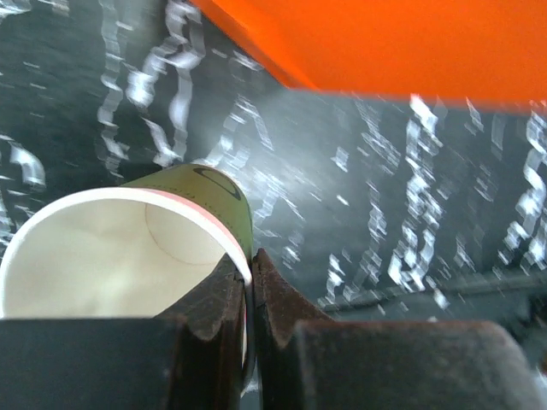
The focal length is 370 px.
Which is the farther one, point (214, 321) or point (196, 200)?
point (196, 200)

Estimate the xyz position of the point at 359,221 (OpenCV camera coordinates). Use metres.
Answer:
(0.074, 0.014, 0.326)

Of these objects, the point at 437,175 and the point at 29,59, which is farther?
the point at 437,175

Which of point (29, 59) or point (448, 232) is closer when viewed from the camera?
point (29, 59)

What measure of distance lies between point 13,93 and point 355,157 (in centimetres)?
24.4

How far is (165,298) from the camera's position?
17.0 centimetres

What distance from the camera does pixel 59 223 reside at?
0.124 metres

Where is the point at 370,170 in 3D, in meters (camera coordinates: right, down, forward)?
(0.081, -0.029, 0.314)

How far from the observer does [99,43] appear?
22.3 centimetres

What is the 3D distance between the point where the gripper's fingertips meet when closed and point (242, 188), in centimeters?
13.7

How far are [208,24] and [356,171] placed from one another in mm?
160

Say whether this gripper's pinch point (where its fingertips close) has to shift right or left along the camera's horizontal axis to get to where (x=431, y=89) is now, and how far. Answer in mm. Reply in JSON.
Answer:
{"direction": "right", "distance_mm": 68}

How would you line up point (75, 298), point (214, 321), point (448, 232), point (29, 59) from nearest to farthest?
1. point (214, 321)
2. point (75, 298)
3. point (29, 59)
4. point (448, 232)

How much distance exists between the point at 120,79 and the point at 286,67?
4.23 inches

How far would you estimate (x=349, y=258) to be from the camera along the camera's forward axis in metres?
0.335

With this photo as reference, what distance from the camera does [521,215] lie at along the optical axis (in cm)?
38.8

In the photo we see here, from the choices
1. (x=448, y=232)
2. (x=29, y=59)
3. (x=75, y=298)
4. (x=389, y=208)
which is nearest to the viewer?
(x=75, y=298)

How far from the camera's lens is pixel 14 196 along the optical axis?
0.765ft

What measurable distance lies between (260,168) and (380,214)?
0.397 ft

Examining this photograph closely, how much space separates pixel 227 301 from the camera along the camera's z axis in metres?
0.087

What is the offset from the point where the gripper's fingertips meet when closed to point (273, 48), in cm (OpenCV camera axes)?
(1.0, -10.5, 5.3)

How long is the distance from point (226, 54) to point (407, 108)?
154 mm

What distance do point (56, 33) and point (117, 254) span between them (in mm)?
150

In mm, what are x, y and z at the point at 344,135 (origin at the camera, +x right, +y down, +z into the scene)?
(55, -55, 296)

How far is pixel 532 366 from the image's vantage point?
1.594ft

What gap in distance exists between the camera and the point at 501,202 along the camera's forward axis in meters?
0.373

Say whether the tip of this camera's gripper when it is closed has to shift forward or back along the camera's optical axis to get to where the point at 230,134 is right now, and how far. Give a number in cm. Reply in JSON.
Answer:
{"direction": "forward", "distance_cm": 11.8}
